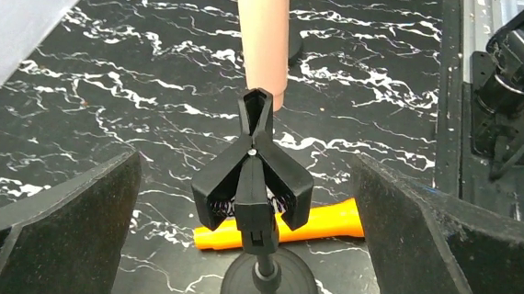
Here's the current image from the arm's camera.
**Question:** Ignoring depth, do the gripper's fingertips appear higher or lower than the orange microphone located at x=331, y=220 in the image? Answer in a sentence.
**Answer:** In the image, the gripper's fingertips appear higher than the orange microphone located at x=331, y=220.

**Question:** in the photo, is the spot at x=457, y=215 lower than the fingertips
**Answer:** Yes.

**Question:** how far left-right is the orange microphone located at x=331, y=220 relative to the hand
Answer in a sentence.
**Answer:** Relative to the jaws, the side-to-side position of the orange microphone located at x=331, y=220 is 9 centimetres right.

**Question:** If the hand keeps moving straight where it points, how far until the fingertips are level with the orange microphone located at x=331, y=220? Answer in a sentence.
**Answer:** The forward distance from the fingertips along the tool axis to the orange microphone located at x=331, y=220 is 9 centimetres.

